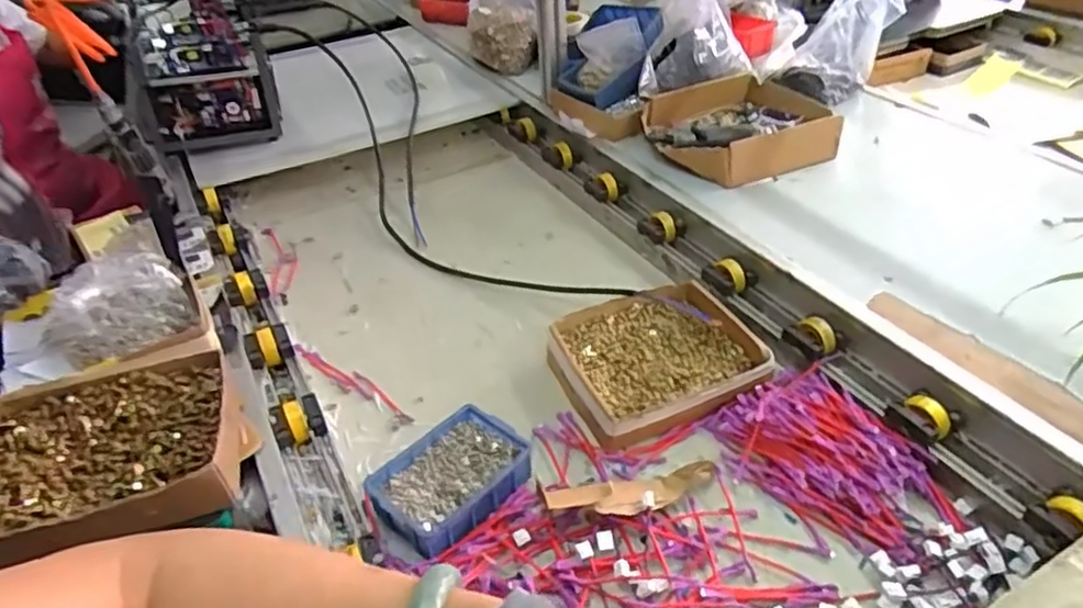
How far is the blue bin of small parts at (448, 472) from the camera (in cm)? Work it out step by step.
Edges: (388, 527), (514, 429)
Actual span ≈ 16.2 cm
Apparent span = √((514 − 388)² + (527 − 429)²) = 160 px
Focal length ≈ 720 px
Depth = focal length × actual span / apparent span = 720 × 16.2 / 160 = 72.9 cm
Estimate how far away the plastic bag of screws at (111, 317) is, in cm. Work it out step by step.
Edges: (43, 342), (183, 279)
Actual span ≈ 16.7 cm
Apparent span = √((183 − 43)² + (342 − 279)²) = 154 px
Depth = focal length × actual span / apparent span = 720 × 16.7 / 154 = 78.1 cm
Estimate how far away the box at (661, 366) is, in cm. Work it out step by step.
Edges: (574, 410), (753, 333)
Actual span ≈ 23.3 cm
Apparent span = √((753 − 574)² + (410 − 333)²) = 195 px
Depth = focal length × actual span / apparent span = 720 × 23.3 / 195 = 86.0 cm
